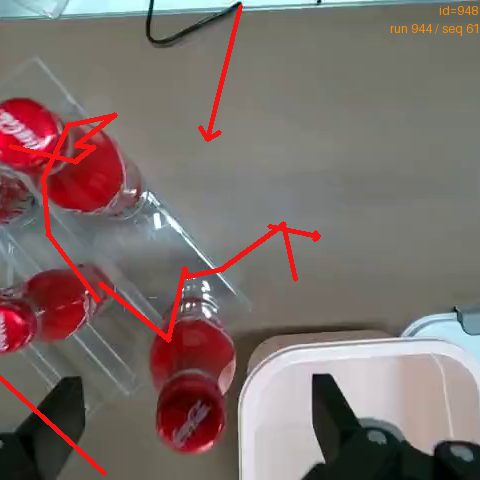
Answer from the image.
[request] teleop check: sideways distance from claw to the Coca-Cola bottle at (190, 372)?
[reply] 0.6 cm left
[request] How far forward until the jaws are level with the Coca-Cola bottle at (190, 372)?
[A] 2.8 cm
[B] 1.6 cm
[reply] [B]
